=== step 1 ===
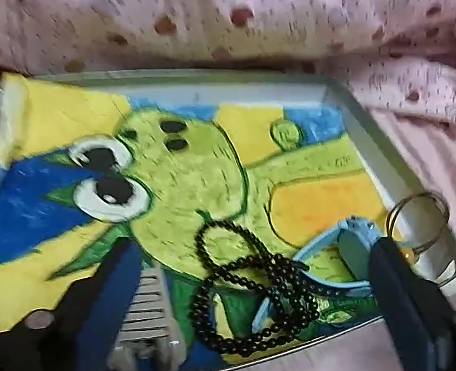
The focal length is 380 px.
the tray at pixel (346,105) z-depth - 37.7 cm.
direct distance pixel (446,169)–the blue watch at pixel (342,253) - 19.8 cm.
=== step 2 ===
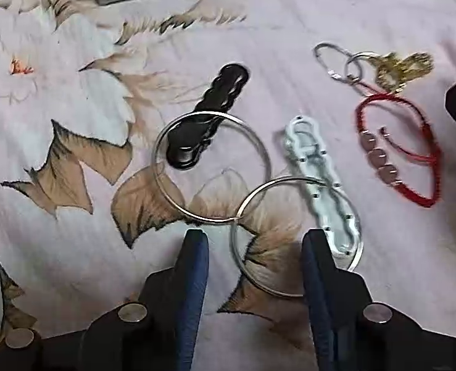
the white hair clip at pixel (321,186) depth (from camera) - 14.3 cm.
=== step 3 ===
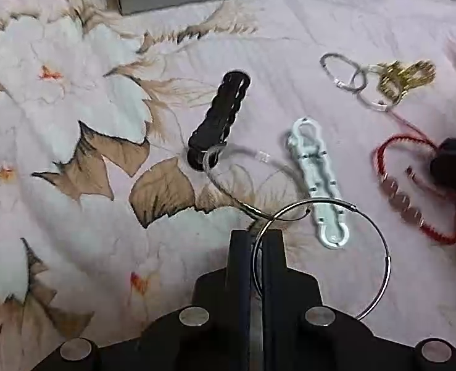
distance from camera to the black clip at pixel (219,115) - 17.0 cm.
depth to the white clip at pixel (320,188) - 15.7 cm.
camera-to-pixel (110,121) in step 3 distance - 16.7 cm.
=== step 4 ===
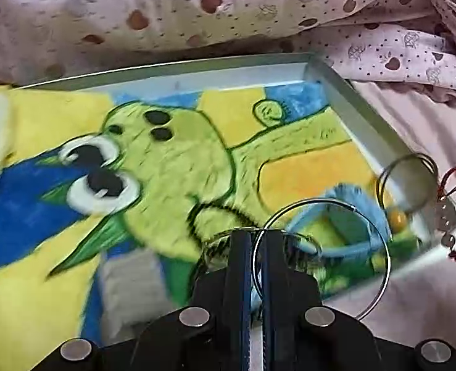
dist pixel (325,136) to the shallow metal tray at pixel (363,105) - 4.8 cm.
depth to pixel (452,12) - 37.3 cm.
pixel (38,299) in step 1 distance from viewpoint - 20.6 cm.
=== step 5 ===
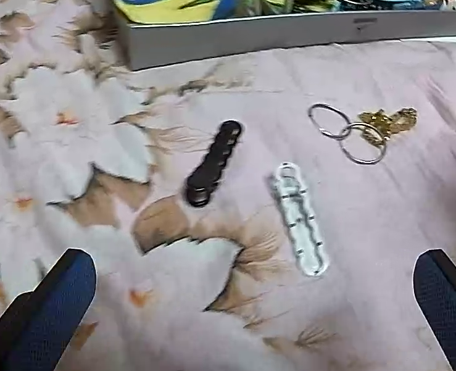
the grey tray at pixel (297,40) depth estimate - 26.3 cm.
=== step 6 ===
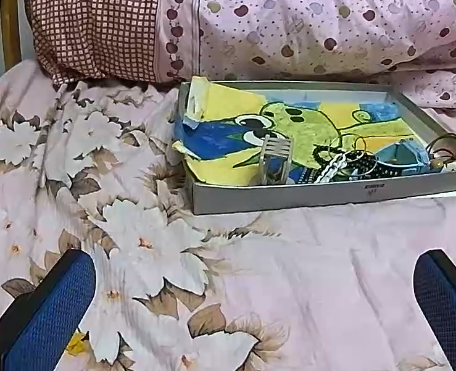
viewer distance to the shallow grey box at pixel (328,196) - 36.6 cm.
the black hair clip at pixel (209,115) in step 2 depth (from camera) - 15.1 cm.
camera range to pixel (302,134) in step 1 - 36.1 cm.
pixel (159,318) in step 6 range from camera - 25.0 cm.
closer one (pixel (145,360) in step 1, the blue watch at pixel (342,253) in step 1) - Pixel (145,360) in step 1.
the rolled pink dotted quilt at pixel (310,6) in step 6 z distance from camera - 49.0 cm.
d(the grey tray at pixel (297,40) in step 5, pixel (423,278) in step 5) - 21.1 cm.
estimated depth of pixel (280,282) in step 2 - 12.2 cm.
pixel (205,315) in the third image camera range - 8.3 cm.
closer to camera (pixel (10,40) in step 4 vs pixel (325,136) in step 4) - Pixel (10,40) in step 4.
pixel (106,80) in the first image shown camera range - 31.7 cm.
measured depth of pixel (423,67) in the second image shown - 19.2 cm.
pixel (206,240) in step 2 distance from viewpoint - 12.1 cm.
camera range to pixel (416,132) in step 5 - 22.1 cm.
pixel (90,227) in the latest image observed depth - 29.6 cm.
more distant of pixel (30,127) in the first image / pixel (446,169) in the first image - Pixel (446,169) in the first image.
